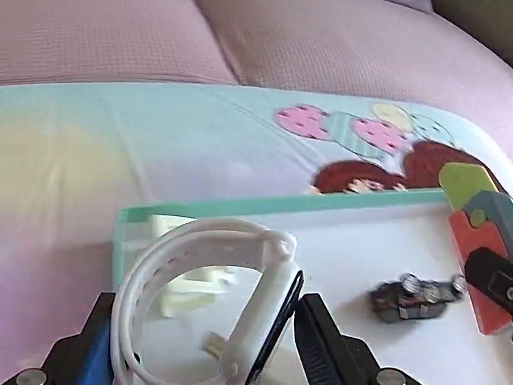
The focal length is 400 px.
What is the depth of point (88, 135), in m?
0.311
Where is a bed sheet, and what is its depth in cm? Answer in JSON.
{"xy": [10, 183], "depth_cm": 26.6}
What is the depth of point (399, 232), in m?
0.289
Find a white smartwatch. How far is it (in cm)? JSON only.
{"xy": [231, 241], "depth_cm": 11.8}
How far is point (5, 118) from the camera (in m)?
0.312
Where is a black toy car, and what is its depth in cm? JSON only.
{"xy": [409, 298], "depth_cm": 21.6}
